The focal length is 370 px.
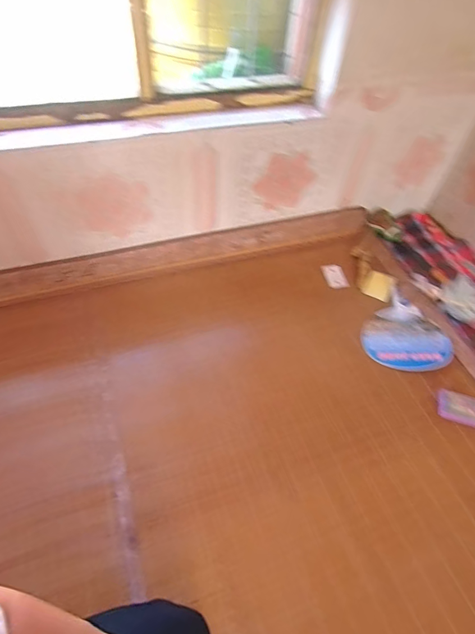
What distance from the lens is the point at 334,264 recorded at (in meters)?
1.250

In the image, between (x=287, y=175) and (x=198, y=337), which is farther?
(x=287, y=175)

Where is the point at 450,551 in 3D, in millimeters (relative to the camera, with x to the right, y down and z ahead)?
(426, 467, 739)

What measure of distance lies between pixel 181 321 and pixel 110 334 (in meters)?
0.195

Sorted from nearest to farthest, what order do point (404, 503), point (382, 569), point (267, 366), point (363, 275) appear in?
point (382, 569), point (404, 503), point (267, 366), point (363, 275)

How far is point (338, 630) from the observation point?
2.143 ft

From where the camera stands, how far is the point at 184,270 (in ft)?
3.924

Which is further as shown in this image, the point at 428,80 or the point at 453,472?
the point at 428,80

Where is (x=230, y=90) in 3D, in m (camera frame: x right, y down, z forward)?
(-0.019, -0.603, 0.987)

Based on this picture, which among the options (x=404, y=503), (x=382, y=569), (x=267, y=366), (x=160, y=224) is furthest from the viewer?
(x=160, y=224)

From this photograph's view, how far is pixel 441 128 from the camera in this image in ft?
3.900

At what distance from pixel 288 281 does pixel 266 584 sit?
31.29 inches

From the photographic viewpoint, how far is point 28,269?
106.9cm

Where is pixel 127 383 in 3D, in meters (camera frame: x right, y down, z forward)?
(-0.279, 0.167, 0.935)

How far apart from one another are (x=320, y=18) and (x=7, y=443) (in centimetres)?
124.9

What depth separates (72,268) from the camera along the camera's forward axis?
1.106m

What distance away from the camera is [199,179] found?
3.365 feet

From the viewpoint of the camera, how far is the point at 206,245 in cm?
121.5

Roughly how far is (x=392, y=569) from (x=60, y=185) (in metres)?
1.128

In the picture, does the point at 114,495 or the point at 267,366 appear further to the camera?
the point at 267,366

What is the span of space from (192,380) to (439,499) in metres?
0.618

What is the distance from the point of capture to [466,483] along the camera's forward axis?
832mm

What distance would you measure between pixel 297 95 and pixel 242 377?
2.611ft
